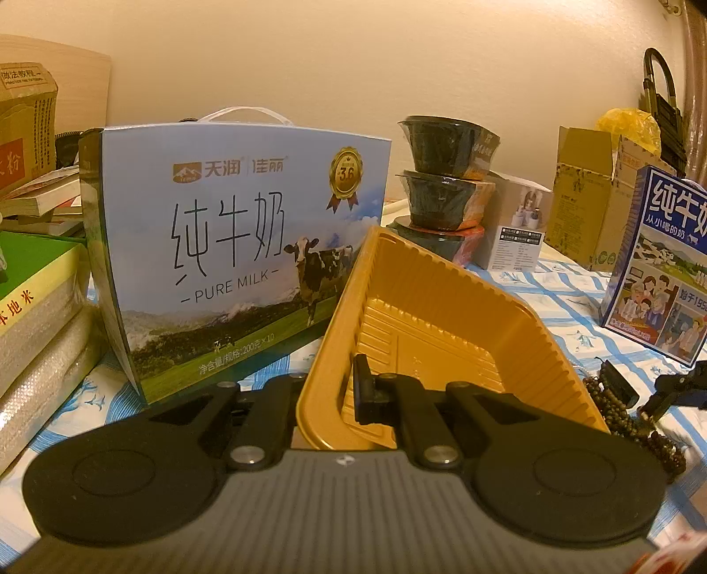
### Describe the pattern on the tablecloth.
It is white with blue stripes and small blue plant-like designs.

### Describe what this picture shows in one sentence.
A black gripper is at a tilted yellow-orange plastic tray on a cloth-covered table, with milk cartons, stacked bowls and cardboard boxes around it.

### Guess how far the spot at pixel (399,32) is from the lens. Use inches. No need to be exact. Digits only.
35

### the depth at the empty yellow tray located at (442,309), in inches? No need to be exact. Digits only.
13

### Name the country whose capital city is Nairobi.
Kenya

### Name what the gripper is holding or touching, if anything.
The edge of a yellow-orange plastic tray

